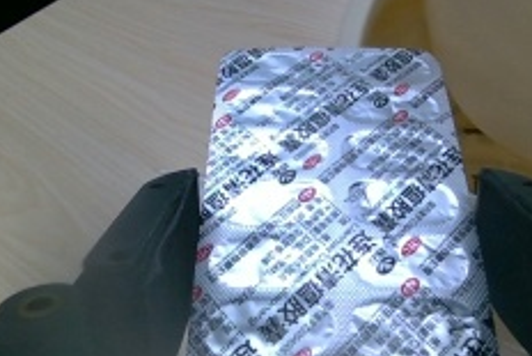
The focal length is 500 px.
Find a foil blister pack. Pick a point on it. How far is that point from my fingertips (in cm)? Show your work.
Where the fingertips would meet: at (331, 212), depth ≈ 11.2 cm
Foil blister pack: at (342, 313), depth ≈ 8.4 cm
Ahead = object depth - fingertip depth = 8.4 - 11.2 = -2.8 cm
Right of the fingertips ≈ 0.0 cm
Down from the fingertips ≈ 1.5 cm
Distance = √(ahead² + right² + down²) = √((-2.8)² + 0.0² + 1.5²) = 3.2 cm
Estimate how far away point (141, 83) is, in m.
0.411
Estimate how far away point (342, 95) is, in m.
0.113
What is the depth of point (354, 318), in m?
0.083
